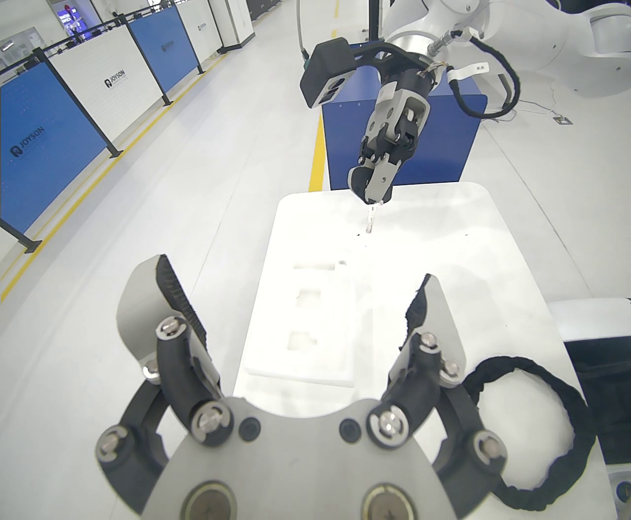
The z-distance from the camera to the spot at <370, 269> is 0.55 m.
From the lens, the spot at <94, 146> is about 2.61 m away.
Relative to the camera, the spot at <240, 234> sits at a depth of 1.58 m.
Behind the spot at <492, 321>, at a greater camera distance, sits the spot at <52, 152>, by 1.75 m.
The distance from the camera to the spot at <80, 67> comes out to 2.33 m.
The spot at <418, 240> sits 0.57 m from the camera.
